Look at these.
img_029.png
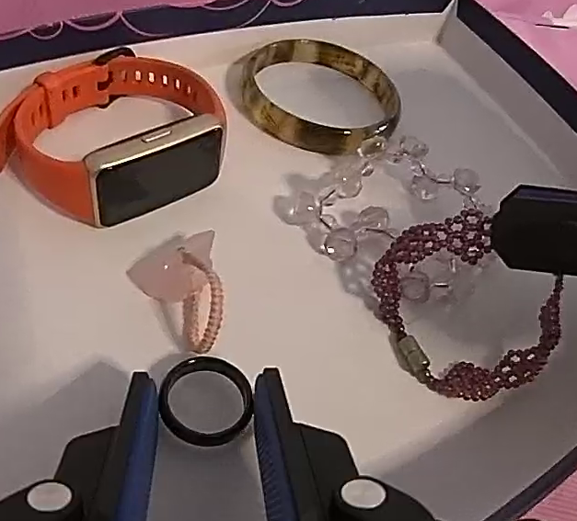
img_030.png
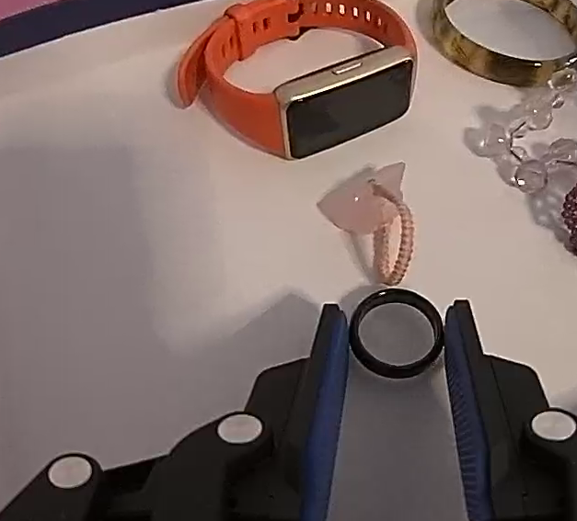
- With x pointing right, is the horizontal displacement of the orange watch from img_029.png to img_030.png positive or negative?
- Positive.
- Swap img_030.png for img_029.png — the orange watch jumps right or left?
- Left.
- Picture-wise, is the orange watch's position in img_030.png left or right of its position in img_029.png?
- Right.
